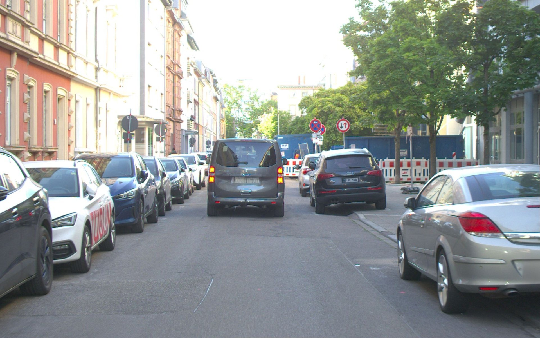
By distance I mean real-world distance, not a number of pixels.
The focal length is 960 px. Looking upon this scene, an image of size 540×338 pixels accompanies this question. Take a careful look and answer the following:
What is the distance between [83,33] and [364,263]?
24.3 m

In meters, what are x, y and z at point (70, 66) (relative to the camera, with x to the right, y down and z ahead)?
(-6.60, -3.29, 32.21)

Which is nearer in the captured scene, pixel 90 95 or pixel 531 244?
pixel 531 244

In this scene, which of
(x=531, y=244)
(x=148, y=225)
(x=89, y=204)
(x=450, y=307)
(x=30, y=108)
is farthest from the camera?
(x=30, y=108)

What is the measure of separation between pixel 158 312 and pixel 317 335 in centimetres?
178

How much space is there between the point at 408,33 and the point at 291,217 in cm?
1335

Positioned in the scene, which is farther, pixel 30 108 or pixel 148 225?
pixel 30 108

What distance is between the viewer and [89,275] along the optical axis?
12379 millimetres

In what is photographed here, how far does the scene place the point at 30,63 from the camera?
26894 mm

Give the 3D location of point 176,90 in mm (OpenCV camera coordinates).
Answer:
(-6890, -5607, 72460)

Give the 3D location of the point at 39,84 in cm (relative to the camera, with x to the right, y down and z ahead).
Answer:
(-687, -243, 2892)

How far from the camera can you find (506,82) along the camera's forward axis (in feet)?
79.3

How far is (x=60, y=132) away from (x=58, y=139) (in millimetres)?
273

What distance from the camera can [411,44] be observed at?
3233cm

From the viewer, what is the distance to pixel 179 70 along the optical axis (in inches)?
2999

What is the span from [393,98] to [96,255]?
75.3 feet

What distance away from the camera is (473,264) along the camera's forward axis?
8.61 metres

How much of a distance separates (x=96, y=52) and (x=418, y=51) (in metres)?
14.0

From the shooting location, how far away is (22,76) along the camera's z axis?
26029 millimetres

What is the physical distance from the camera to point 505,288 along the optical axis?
8478 millimetres

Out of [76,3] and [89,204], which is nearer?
[89,204]

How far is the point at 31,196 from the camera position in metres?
9.77

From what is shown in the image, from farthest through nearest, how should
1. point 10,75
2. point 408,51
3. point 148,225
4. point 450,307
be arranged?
point 408,51
point 10,75
point 148,225
point 450,307
